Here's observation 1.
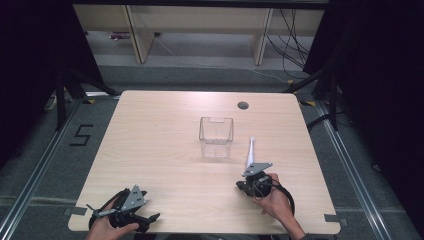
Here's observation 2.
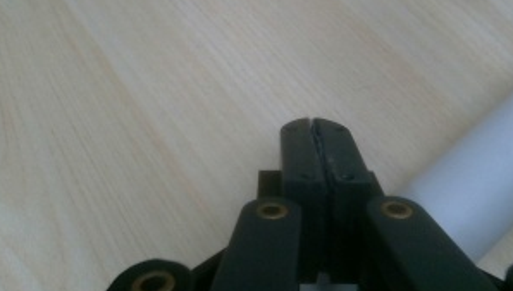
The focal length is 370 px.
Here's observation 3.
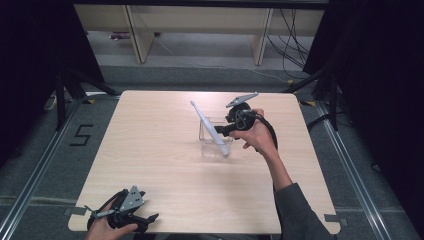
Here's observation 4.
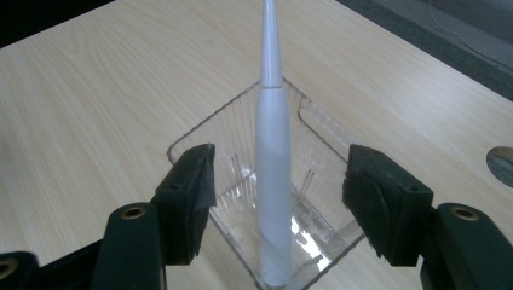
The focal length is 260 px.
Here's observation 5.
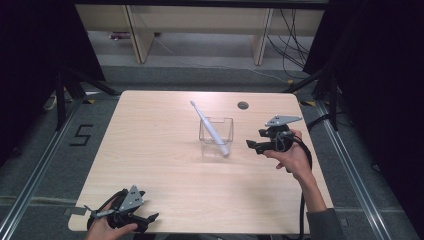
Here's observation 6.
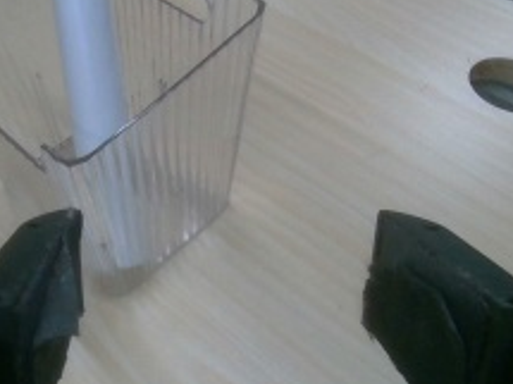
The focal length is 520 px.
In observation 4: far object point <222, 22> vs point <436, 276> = point <222, 22>
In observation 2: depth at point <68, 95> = 0.13 m
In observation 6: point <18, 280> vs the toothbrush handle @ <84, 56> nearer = point <18, 280>
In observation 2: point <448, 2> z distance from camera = 0.13 m
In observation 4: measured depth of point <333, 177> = 0.20 m
